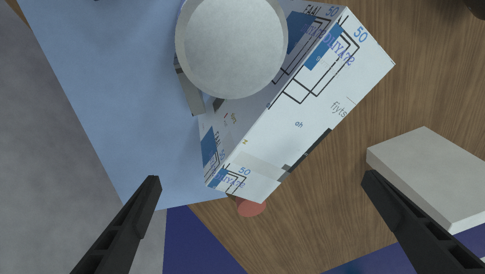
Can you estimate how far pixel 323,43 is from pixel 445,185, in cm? 28 centimetres
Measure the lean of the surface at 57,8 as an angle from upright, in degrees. 90 degrees
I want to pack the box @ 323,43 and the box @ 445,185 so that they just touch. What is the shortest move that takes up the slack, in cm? 21 centimetres
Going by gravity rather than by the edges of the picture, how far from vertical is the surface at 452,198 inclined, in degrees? 0 degrees
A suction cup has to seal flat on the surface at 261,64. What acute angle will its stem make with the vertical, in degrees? 0 degrees
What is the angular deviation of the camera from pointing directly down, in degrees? 37 degrees
